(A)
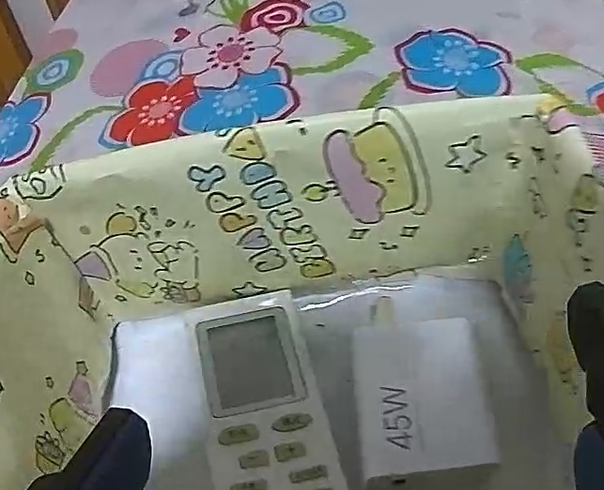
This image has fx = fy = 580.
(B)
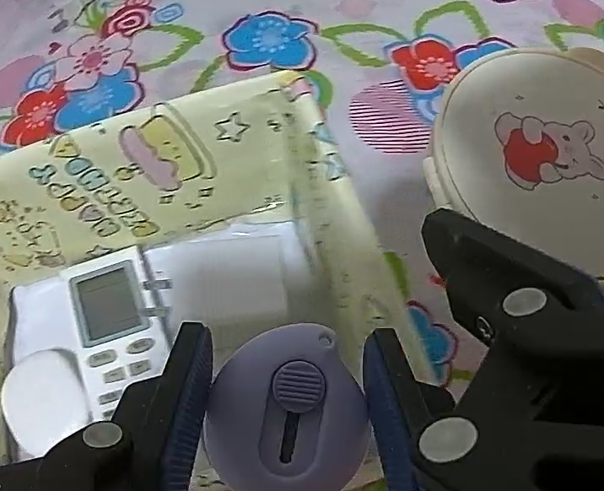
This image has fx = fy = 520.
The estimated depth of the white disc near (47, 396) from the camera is 21.5 centimetres.
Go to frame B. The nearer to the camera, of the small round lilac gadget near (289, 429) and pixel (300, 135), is the small round lilac gadget near (289, 429).
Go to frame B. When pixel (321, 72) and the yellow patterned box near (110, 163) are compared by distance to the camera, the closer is the yellow patterned box near (110, 163).
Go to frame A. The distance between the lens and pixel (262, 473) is 18.0 centimetres.
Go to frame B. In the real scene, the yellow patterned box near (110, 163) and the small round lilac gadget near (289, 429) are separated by 14.8 centimetres, point to point.
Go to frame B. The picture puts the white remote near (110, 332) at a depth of 22.7 centimetres.
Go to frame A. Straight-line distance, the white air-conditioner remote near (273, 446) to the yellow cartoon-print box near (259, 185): 8.7 centimetres.
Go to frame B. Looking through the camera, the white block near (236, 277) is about 20.2 centimetres away.
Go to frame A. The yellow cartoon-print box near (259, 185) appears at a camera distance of 18.7 centimetres.
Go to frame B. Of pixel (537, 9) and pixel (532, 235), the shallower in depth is pixel (532, 235).
